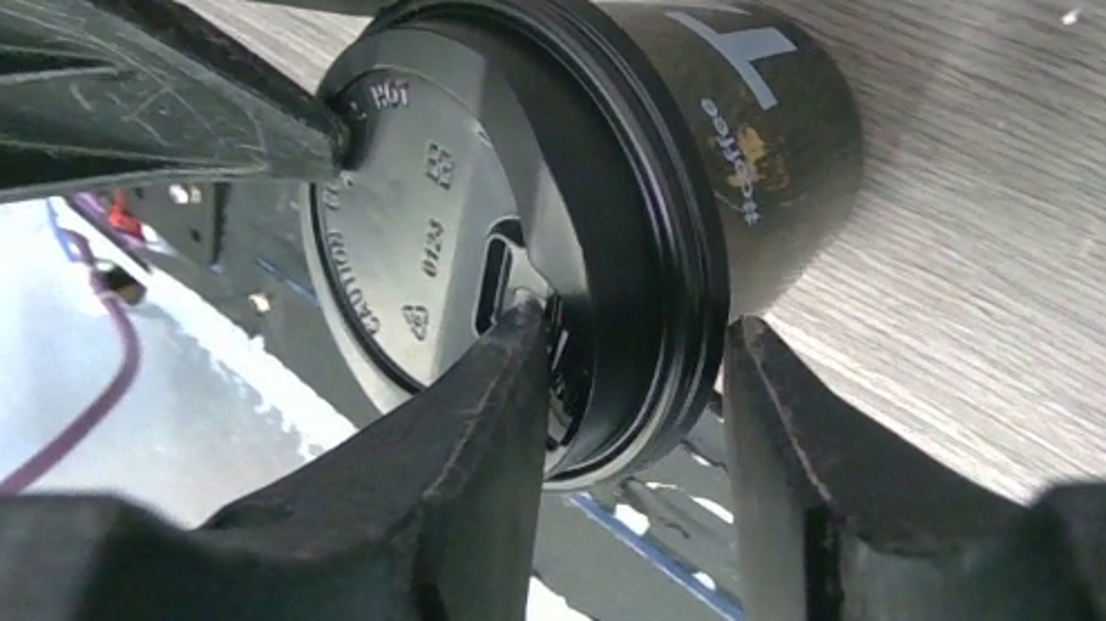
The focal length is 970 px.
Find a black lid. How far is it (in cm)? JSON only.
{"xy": [503, 199], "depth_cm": 15.0}
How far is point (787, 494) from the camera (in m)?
0.078
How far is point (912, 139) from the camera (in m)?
0.217
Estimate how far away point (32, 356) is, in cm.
54.8
